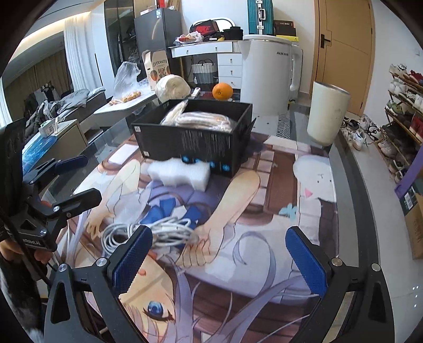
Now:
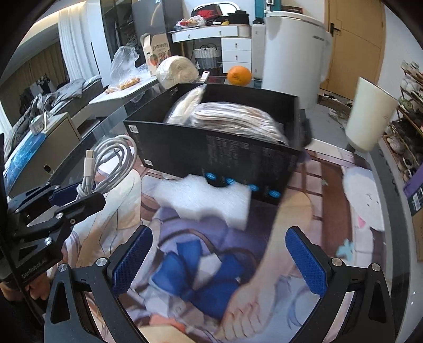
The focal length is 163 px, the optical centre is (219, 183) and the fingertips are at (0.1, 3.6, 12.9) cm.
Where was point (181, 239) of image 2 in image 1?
[163, 198]
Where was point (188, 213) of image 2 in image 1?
[168, 180]
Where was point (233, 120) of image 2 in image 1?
[201, 122]
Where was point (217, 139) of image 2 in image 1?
[186, 133]
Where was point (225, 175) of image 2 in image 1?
[194, 157]
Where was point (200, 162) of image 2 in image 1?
[179, 149]
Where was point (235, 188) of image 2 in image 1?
[199, 164]
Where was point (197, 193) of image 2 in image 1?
[175, 168]
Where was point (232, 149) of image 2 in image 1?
[195, 138]
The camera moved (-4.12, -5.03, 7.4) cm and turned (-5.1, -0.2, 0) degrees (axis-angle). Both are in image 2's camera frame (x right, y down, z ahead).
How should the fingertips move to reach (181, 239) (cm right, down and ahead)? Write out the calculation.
In image 1: (163, 198)
Lens distortion: small
Without the rotation = (163, 198) rotated by (5.1, 0.2, 0) degrees = (164, 183)
Disparity in y = 183 - 239 = -56 px
Pixels from centre = 183 - 183 = 0 px
Depth = (focal length × move down - pixels from centre × move ahead) / disparity = (163 × (-5.03) - 0 × 7.4) / (-56) = (-819.89 - 0) / (-56) = -819.89 / (-56) = 14.6 cm
Right of the camera ≈ -3.6 cm
Down from the camera ≈ 5.4 cm
Offset = (right, down, depth) - fingertips = (-3.6, 5.4, 14.6) - (0.1, 3.6, 12.9) = (-3.7, 1.8, 1.7) cm
Would the fingertips close on that exact spot? no
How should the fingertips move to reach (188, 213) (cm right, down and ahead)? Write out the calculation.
In image 1: (168, 180)
Lens distortion: small
Without the rotation = (168, 180) rotated by (5.1, 0.2, 0) degrees = (168, 165)
Disparity in y = 165 - 213 = -48 px
Pixels from centre = 165 - 183 = -18 px
Depth = (focal length × move down - pixels from centre × move ahead) / disparity = (163 × (-5.03) - (-18) × 7.4) / (-48) = (-819.89 - (-133.2)) / (-48) = -686.69 / (-48) = 14.3 cm
Right of the camera = (x - centre x) × depth / focal length = (188 - 219) × 14.3 / 163 = -2.7 cm
Down from the camera = (y - centre y) × depth / focal length = (213 - 183) × 14.3 / 163 = 2.6 cm
Offset = (right, down, depth) - fingertips = (-2.7, 2.6, 14.3) - (0.1, 3.6, 12.9) = (-2.8, -1.0, 1.4) cm
Would the fingertips close on that exact spot? no
